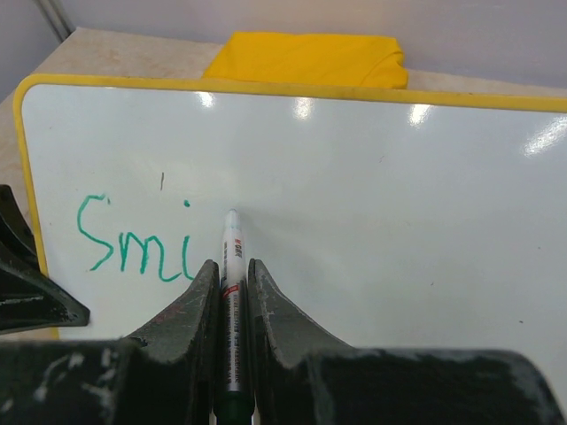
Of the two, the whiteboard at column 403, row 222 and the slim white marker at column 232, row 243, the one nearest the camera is the slim white marker.
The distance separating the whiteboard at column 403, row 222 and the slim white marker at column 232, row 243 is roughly 8.9 cm.
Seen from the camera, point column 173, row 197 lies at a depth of 22.3 cm.
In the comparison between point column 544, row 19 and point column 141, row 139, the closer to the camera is point column 141, row 139.
